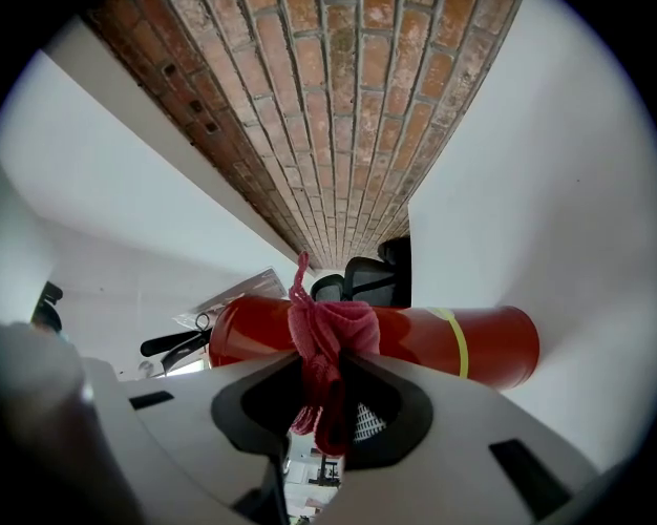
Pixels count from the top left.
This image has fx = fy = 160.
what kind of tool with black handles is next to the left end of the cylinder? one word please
scissors

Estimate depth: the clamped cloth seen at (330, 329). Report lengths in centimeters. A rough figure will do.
10

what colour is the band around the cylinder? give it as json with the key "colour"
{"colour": "yellow"}

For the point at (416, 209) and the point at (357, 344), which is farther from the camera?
point at (416, 209)

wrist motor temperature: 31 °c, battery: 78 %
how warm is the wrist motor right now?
31 °c

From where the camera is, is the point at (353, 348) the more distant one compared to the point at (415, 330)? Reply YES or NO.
NO

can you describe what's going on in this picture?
a wide, fisheye view from a gripper shows a pinkish-red cloth at its jaws, with a big red cylinder lying behind it. there's a brick wall or column running up the middle with white walls on both sides. some black-handled scissors and a dark chair can be seen too.

